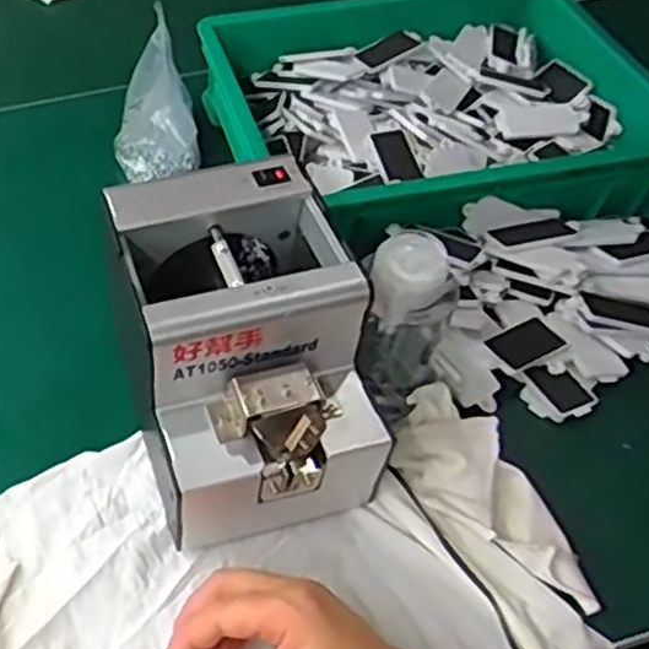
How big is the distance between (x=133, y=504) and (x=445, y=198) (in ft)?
1.065

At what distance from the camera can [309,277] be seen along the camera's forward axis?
0.437m

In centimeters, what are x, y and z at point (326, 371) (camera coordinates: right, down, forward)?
(-0.1, 2.7, 47.4)

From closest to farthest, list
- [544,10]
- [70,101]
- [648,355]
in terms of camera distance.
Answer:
[648,355]
[70,101]
[544,10]

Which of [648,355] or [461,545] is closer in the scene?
[461,545]

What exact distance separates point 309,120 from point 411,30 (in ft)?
0.599

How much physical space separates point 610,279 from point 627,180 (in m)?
0.093

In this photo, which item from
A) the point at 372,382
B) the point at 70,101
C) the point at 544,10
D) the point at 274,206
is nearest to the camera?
the point at 274,206

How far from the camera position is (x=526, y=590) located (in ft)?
1.605

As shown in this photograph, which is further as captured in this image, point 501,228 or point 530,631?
point 501,228

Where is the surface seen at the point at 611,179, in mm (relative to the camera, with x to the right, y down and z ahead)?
(212, -111, 670)

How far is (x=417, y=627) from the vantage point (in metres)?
0.477

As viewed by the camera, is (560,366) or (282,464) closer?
(282,464)

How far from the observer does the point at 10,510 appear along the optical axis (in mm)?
468

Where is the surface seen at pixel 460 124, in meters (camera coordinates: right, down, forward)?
(0.110, -0.170, 0.713)

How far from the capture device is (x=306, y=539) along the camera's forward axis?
0.490m

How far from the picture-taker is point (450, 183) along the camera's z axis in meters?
0.619

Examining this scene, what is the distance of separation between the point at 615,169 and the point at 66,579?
503 mm

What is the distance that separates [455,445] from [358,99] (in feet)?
1.114

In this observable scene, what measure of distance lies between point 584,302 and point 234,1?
2.004 ft

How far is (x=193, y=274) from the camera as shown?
1.649ft

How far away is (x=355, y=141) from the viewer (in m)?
0.666

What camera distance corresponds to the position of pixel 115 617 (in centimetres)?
44.3
